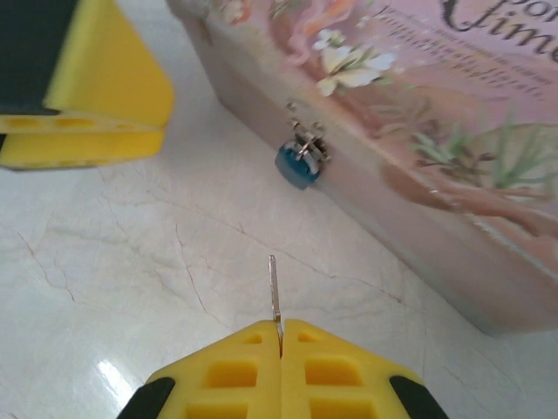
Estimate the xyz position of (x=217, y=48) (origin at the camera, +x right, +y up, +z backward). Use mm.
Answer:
(-29, 82, -171)

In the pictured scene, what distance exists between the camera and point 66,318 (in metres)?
0.21

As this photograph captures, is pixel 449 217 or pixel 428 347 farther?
pixel 428 347

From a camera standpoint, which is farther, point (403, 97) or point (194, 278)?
point (194, 278)

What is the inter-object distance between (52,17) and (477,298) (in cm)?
17.0

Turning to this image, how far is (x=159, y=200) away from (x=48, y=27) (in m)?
0.16

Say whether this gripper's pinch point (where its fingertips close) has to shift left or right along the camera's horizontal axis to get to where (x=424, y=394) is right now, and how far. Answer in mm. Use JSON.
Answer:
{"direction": "right", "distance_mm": 24}

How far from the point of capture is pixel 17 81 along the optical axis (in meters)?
0.08

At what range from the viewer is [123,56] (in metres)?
0.09

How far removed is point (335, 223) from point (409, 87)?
0.09 meters

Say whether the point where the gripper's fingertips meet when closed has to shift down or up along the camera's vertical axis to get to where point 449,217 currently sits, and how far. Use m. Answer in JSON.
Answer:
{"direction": "up", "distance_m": 0.033}

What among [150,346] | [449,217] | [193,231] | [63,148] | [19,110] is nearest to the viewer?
[19,110]

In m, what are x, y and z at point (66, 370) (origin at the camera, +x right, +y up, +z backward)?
(-0.120, -0.092, -0.195)

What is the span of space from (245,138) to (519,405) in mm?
206

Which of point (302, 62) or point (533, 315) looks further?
point (302, 62)

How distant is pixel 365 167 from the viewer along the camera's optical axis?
0.13 m

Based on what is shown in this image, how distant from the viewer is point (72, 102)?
8.0 centimetres

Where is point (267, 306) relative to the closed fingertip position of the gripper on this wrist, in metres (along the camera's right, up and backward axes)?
(-0.006, -0.018, -0.096)

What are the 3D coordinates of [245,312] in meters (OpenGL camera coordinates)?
(-0.016, -0.057, -0.190)

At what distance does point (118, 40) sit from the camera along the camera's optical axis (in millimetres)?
89

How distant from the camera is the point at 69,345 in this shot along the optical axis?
7.90 inches

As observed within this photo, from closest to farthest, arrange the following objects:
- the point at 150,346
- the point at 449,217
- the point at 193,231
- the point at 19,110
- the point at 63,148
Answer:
the point at 19,110 → the point at 449,217 → the point at 63,148 → the point at 150,346 → the point at 193,231

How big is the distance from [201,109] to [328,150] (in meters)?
0.14

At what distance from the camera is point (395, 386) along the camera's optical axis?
0.06 metres

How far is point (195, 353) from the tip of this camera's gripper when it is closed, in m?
0.03

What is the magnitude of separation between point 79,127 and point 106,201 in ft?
0.51

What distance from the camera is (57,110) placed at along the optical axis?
7.9 centimetres
